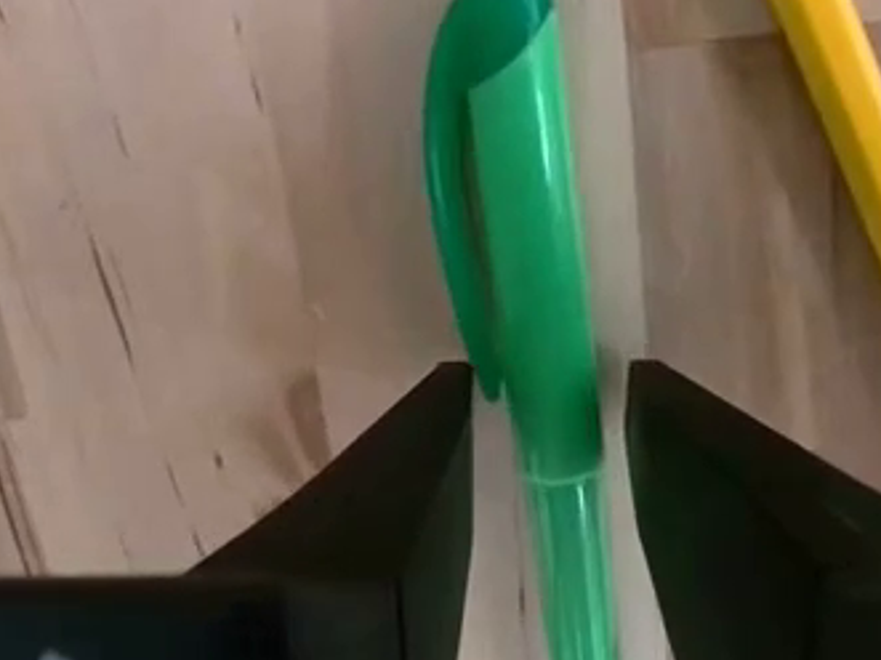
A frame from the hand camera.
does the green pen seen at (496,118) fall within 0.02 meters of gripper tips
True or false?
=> False.
